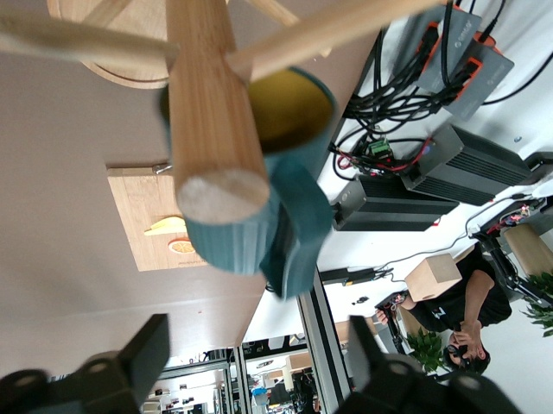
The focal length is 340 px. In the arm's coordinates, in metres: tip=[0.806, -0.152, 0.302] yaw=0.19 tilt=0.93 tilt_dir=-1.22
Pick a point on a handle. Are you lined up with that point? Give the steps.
Handle: pixel (289, 263)
Going straight down, the gripper lands at: (198, 17)
Error right in the image ~ 0.016 m
Error up in the image ~ 0.062 m, ignoring height (the point only appears below the landing spot because of the viewpoint)
Image right, in the arm's axes = (cos(yaw), sin(yaw)) = (cos(0.19), sin(0.19)) = (0.982, 0.189)
Image up, in the arm's axes = (-sin(yaw), cos(yaw)) = (-0.189, 0.982)
Move = error right * image right + error up * image up = 0.016 * (0.982, 0.189) + 0.062 * (-0.189, 0.982) = (0.004, 0.064) m
Goal = tip + move = (0.806, -0.152) + (0.004, 0.064) = (0.810, -0.088) m
Length of the move = sqrt(0.004**2 + 0.064**2) = 0.064 m
Lined up (within 0.02 m)? 0.064 >= 0.02, so no
